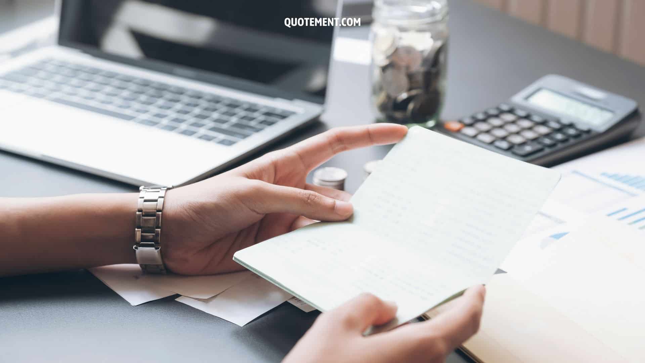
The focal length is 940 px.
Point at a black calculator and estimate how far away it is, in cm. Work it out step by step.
Pixel: (549, 121)
Edge pixels: (436, 130), (638, 111)
Apparent span = √((638 - 436)² + (130 - 111)²) = 203 px
Physical span ≈ 16.2 cm
Depth = focal length · physical span / apparent span = 940 · 16.2 / 203 = 75.0 cm
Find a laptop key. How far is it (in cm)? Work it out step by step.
Pixel: (93, 109)
Edge pixels: (48, 98), (133, 118)
Apparent span = √((133 - 48)² + (118 - 98)²) = 87 px
Physical span ≈ 7.2 cm
Depth = focal length · physical span / apparent span = 940 · 7.2 / 87 = 77.8 cm
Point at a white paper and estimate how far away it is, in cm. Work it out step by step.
Pixel: (413, 228)
Edge pixels: (271, 280), (557, 173)
Apparent span = √((557 - 271)² + (280 - 173)²) = 305 px
Physical span ≈ 18.6 cm
Depth = focal length · physical span / apparent span = 940 · 18.6 / 305 = 57.3 cm
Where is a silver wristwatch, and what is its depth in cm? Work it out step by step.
Pixel: (149, 229)
Edge pixels: (148, 272), (152, 186)
Apparent span = √((152 - 148)² + (272 - 186)²) = 86 px
Physical span ≈ 5.6 cm
Depth = focal length · physical span / apparent span = 940 · 5.6 / 86 = 61.2 cm
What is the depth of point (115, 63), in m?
0.88
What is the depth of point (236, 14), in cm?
81.1
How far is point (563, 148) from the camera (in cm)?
71.6
